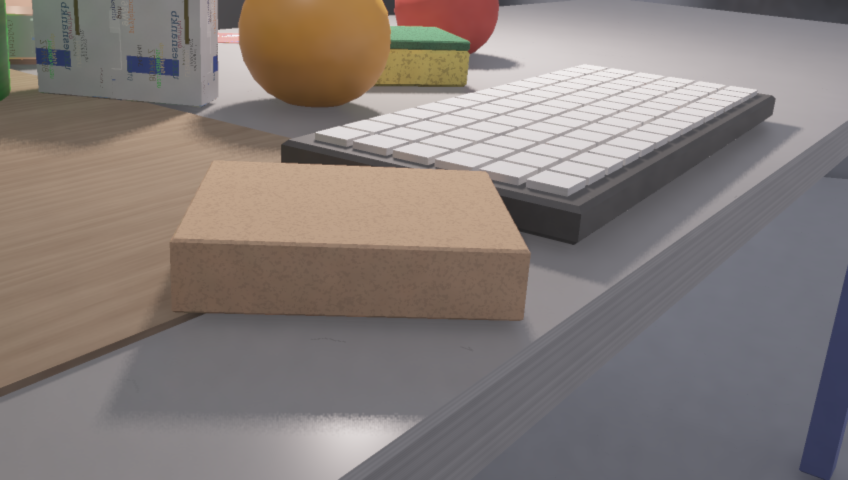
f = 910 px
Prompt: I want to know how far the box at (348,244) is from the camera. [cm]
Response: Depth: 23.6 cm.

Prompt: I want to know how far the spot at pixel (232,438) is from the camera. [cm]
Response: Depth: 18.9 cm.

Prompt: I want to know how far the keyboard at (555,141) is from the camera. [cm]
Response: Depth: 37.9 cm.

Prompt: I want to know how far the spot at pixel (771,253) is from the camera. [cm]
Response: Depth: 237.2 cm.

